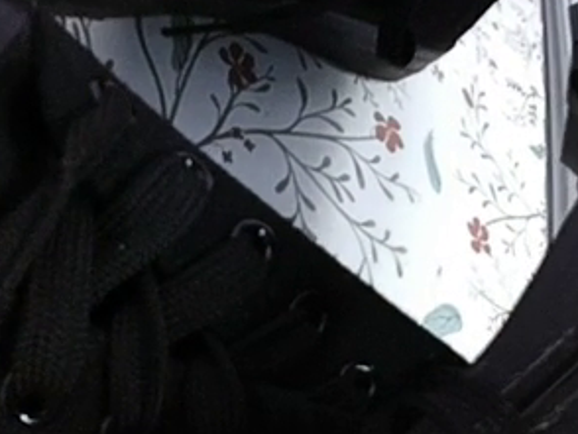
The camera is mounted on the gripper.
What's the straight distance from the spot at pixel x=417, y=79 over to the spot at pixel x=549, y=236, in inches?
4.7
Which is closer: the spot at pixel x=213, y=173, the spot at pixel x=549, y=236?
spot at pixel x=213, y=173
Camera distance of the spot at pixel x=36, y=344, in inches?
3.2
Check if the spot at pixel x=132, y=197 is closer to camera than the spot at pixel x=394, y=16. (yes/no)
Yes.
